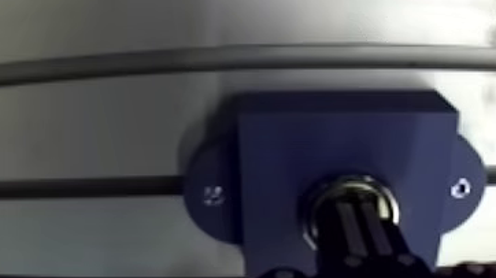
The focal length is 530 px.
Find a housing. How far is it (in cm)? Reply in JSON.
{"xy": [280, 158], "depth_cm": 17.6}
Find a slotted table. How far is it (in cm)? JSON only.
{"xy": [26, 117], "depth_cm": 19.2}
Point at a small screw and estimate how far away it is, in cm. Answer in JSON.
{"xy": [215, 196], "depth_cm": 19.7}
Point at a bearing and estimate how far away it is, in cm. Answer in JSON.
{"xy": [348, 182], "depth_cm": 17.6}
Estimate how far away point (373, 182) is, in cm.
17.6
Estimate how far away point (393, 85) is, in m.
0.188
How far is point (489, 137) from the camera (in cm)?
19.8
